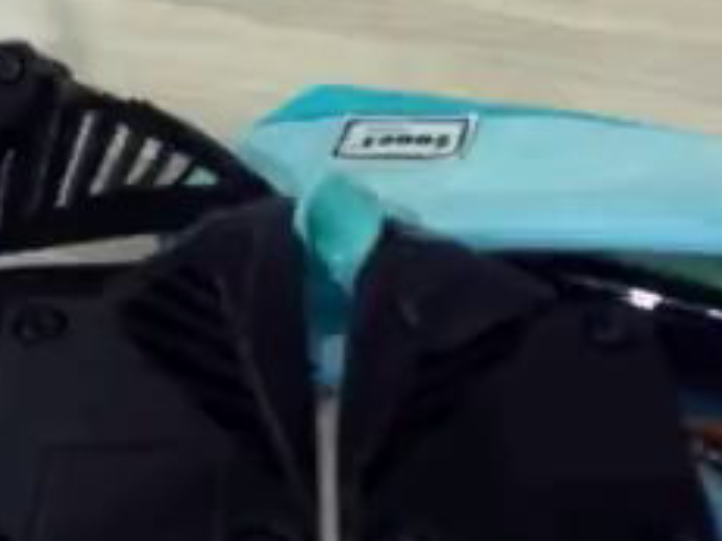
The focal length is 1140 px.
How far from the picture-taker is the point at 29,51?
8.48 inches

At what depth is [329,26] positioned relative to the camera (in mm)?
341

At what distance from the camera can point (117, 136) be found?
0.222m

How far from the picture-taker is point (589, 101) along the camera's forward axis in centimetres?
31.4

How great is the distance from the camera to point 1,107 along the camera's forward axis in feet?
0.703

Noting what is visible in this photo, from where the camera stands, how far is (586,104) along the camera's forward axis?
1.030ft

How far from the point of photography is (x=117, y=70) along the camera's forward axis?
36.2cm

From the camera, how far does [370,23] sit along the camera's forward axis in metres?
0.337

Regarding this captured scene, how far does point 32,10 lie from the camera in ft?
1.234

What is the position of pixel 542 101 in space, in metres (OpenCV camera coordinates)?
(0.050, -0.047, 0.318)
